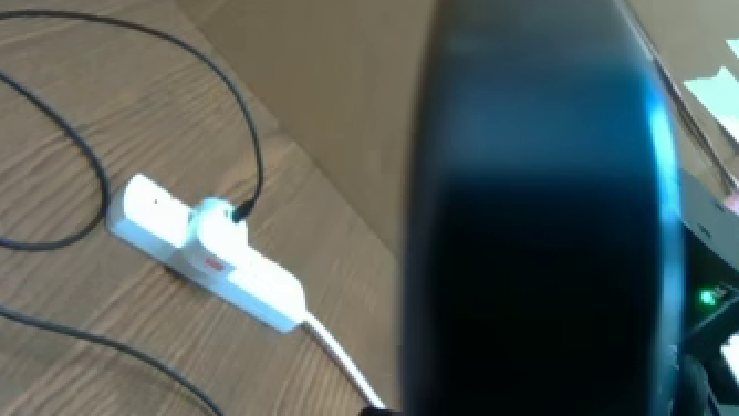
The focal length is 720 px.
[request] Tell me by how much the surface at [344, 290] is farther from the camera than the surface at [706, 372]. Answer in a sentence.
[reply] The surface at [344, 290] is 55.8 centimeters farther back.
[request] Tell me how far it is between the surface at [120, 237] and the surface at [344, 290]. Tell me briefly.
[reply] Around 30.7 centimeters.
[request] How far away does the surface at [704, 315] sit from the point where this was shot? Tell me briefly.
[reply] Somewhere near 24.8 centimeters.
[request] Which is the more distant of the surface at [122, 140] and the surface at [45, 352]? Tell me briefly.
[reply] Probably the surface at [122, 140].
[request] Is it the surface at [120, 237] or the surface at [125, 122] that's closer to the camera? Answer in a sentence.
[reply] The surface at [120, 237] is closest.
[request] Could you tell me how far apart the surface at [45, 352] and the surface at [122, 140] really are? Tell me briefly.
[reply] approx 25.8 centimeters
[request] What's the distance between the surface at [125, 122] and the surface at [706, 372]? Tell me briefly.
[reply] About 58.4 centimeters.
